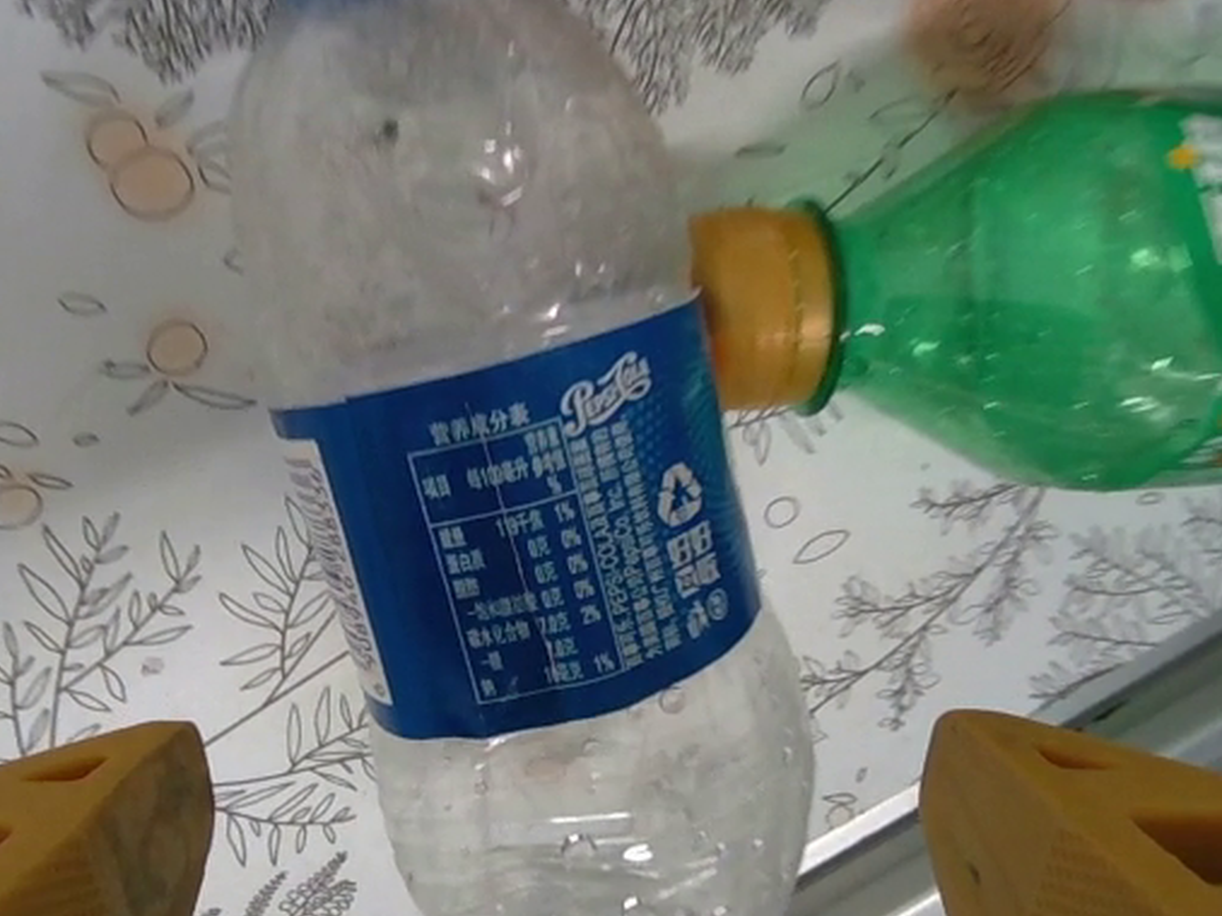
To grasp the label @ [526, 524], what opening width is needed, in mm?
Around 49 millimeters across.
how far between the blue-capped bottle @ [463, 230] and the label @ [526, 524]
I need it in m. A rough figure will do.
0.03 meters or so.
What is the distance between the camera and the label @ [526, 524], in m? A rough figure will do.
0.10 meters.
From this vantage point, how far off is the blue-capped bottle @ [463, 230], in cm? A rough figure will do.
It's roughly 10 centimeters from the lens.
